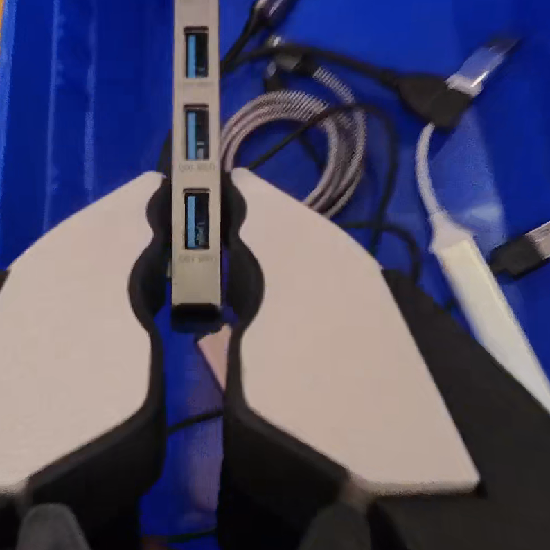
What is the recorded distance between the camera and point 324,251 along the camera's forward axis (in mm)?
101

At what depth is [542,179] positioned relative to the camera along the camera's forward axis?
246mm

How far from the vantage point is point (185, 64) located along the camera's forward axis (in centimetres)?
11.7

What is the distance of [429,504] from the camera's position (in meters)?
0.067

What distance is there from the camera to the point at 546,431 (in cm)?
7.6

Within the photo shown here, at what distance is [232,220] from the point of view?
0.398 feet

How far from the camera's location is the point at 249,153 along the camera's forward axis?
270 mm
